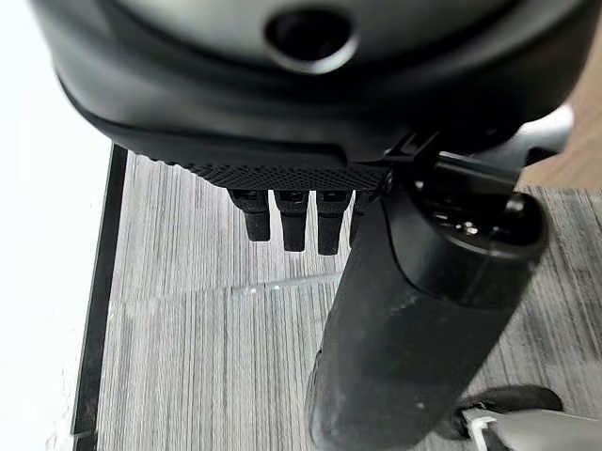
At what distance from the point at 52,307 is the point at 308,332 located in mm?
538

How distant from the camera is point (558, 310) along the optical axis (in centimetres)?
44.9

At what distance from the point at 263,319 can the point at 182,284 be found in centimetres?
23.0

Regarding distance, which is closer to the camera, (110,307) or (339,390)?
(339,390)

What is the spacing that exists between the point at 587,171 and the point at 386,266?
55.4 centimetres

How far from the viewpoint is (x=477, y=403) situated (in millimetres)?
443

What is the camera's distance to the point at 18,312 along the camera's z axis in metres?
0.544

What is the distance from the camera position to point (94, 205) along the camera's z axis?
0.727m

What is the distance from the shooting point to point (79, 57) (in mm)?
47

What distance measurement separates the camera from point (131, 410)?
2.052 feet

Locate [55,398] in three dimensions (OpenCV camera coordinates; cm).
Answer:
(-51.8, 32.8, 56.8)

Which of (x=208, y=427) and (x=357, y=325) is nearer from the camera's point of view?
(x=357, y=325)

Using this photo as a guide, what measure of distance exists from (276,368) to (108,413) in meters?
0.411

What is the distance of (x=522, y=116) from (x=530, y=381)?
0.543 metres

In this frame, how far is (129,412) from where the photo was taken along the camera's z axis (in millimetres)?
626

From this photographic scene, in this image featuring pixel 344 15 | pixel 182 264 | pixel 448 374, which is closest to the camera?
pixel 344 15

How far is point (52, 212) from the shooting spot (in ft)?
2.089

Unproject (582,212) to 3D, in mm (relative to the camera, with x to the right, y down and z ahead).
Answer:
(449, -38, 474)

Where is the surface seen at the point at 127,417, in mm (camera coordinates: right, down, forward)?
(-406, 399, 625)

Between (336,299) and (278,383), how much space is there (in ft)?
1.782

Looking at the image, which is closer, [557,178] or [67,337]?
[557,178]

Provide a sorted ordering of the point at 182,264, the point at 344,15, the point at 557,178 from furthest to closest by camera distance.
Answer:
the point at 182,264 > the point at 557,178 > the point at 344,15

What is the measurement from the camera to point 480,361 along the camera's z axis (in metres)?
0.068
